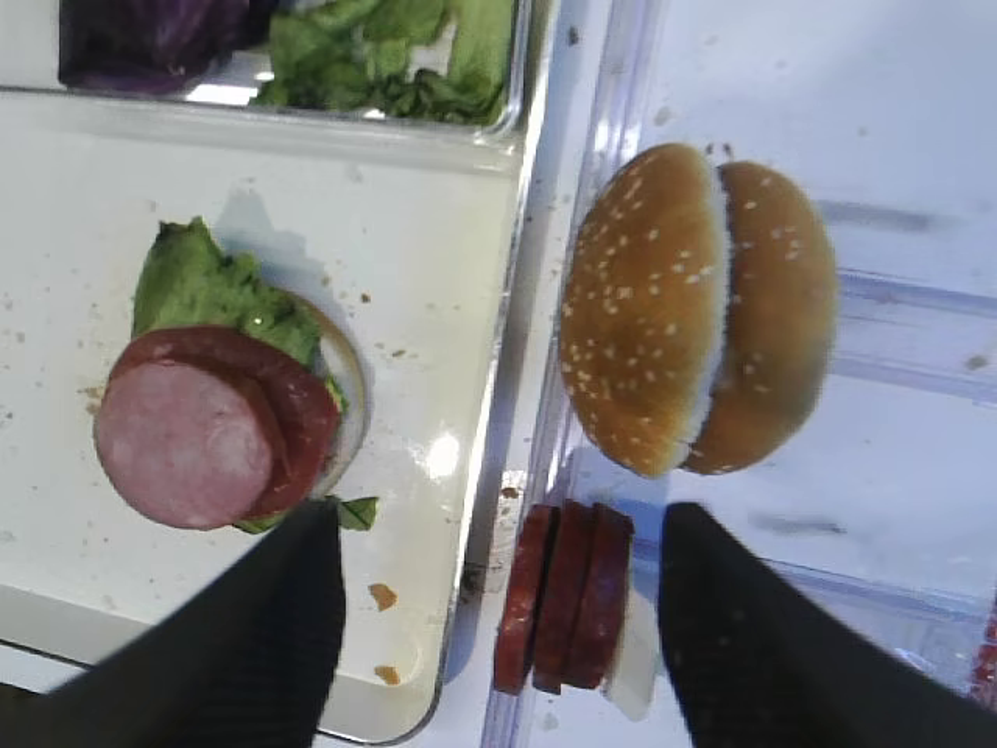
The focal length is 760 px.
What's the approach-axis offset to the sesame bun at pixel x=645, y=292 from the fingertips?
8.2 cm ahead.
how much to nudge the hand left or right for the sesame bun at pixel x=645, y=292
Probably 3.6 cm right.
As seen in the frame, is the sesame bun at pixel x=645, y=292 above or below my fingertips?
The sesame bun at pixel x=645, y=292 appears above the fingertips in the frame.
